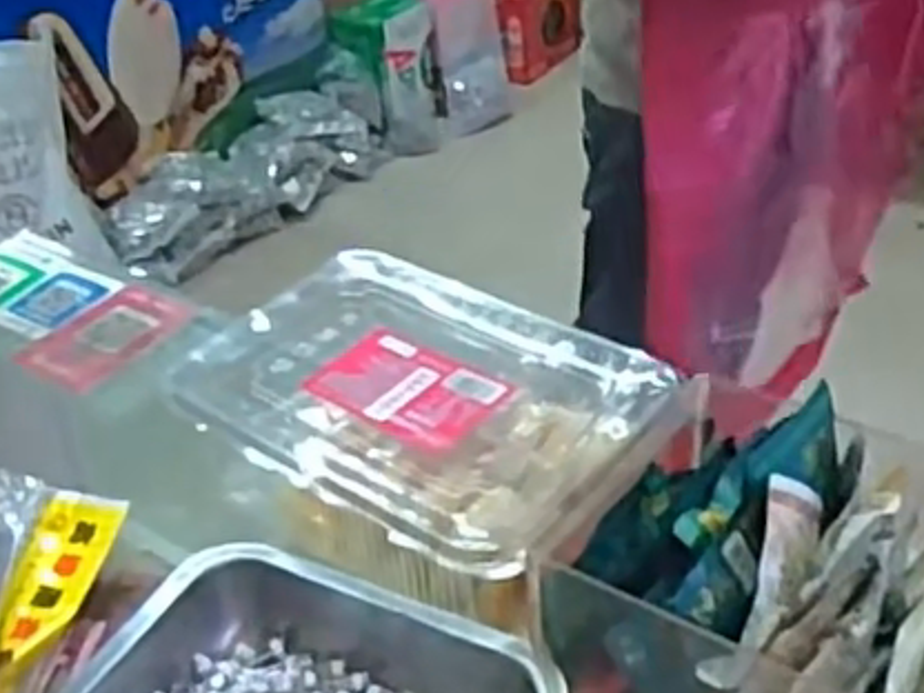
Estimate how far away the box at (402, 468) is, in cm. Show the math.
Edge pixels: (204, 342), (615, 506)
True size ≈ 24.5 cm
Size in pixels = √((615 - 204)² + (506 - 342)²) = 443 px
Focal length ≈ 1260 px
Distance = focal length × true size / size in pixels = 1260 × 24.5 / 443 = 69.7 cm
